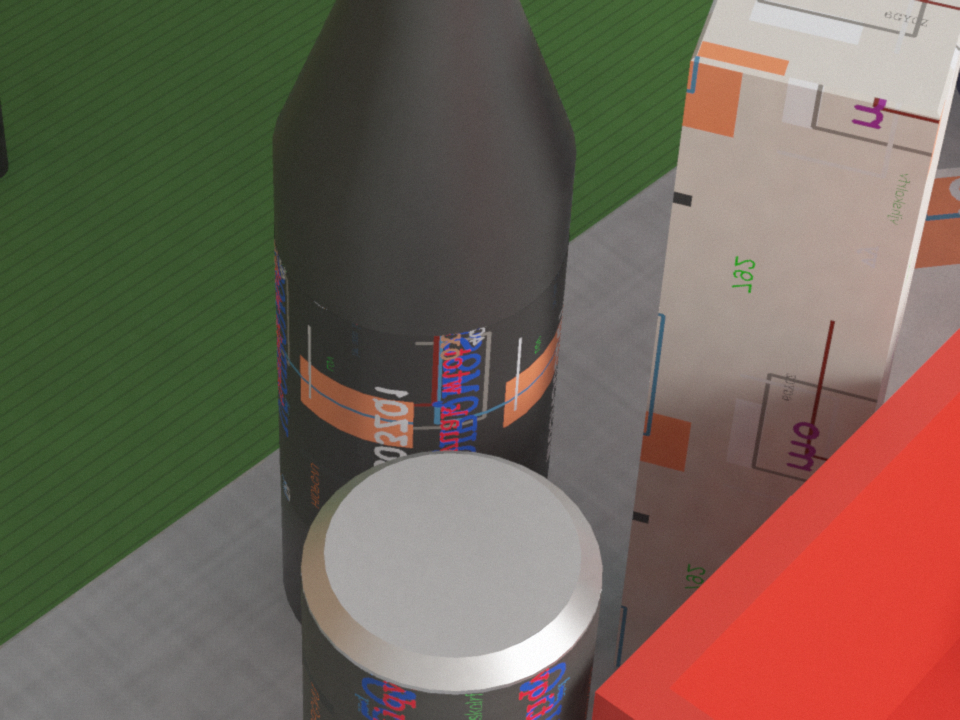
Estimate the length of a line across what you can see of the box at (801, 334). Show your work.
Actual size ≈ 4.7 cm
Edges: (658, 316), (895, 347)
Size in pixels = sqrt((895 - 658)^2 + (347 - 316)^2) = 239 px
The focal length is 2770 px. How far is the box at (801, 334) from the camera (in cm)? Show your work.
Depth = focal length * actual size / size in pixels = 2770 * 4.7 / 239 = 54.5 cm
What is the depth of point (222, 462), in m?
1.626
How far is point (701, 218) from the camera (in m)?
0.521
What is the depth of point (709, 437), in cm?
56.6
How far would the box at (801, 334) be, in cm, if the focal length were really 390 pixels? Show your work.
Depth = focal length * actual size / size in pixels = 390 * 4.7 / 239 = 7.7 cm
